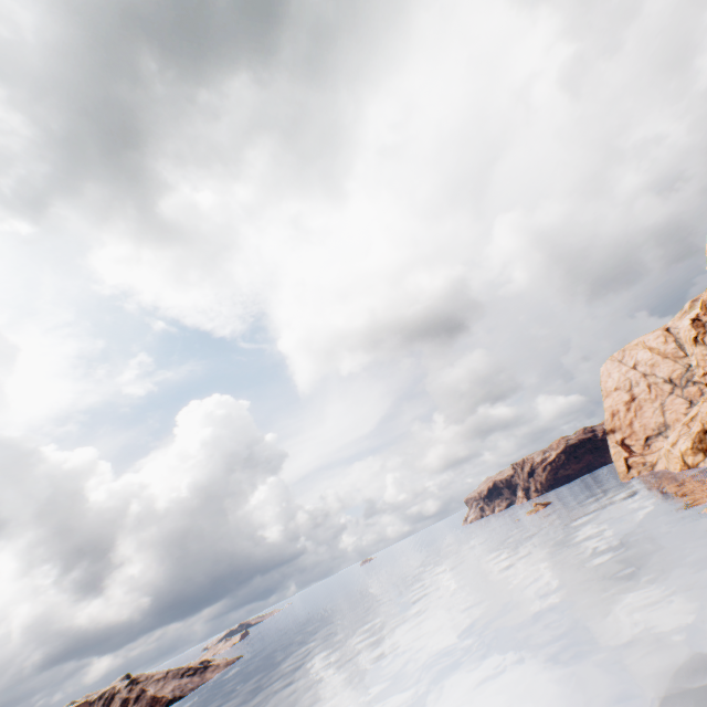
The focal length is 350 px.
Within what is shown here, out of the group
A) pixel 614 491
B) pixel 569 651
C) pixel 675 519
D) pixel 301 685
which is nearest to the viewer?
pixel 569 651

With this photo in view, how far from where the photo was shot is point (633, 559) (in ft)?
121

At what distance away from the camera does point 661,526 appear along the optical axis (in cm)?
4212

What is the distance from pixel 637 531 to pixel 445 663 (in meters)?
29.4

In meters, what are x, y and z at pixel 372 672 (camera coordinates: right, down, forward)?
(2.30, 37.89, 42.03)

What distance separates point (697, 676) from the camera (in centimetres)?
1831

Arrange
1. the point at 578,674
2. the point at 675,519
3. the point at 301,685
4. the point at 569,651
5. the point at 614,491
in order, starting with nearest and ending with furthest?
the point at 578,674
the point at 569,651
the point at 675,519
the point at 301,685
the point at 614,491

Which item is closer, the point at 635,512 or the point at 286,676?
the point at 635,512

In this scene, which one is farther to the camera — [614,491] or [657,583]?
[614,491]

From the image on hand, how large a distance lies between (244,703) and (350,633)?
2052 centimetres

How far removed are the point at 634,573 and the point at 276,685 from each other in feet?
186

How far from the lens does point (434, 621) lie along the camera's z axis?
4953 centimetres

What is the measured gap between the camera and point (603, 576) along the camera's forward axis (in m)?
36.4

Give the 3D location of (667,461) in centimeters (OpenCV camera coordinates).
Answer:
(6207, 2127, 6981)

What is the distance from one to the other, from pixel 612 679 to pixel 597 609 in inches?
430

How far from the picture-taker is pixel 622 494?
70062 mm

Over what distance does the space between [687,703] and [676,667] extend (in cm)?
310

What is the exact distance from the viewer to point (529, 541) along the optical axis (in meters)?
69.2

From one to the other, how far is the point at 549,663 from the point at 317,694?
3266 cm

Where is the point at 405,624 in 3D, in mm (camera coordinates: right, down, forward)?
(8173, 42243, 55062)

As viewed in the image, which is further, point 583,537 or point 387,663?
point 583,537

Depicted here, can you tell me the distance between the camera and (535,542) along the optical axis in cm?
6612

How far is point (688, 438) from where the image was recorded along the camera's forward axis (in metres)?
63.6
